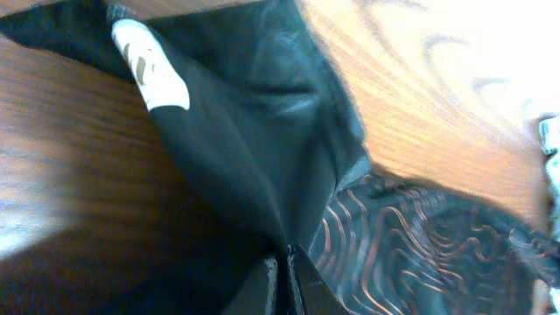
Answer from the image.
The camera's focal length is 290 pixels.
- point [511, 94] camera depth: 14.9 inches
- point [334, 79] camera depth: 8.3 inches
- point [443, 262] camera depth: 11.6 inches
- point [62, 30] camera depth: 4.8 inches
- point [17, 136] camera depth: 4.7 inches
